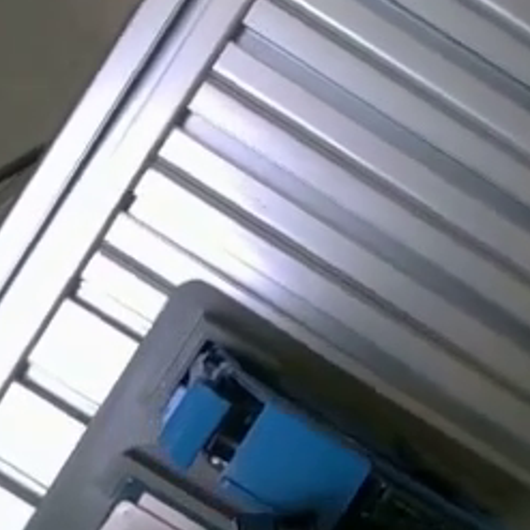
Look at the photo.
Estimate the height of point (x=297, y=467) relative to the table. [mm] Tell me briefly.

It's 159 millimetres up.

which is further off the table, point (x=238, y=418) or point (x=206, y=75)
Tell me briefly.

Point (x=238, y=418) is higher.

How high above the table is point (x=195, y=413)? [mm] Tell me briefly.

Its height is 162 millimetres.

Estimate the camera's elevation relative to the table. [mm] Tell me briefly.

The camera is at 334 millimetres.

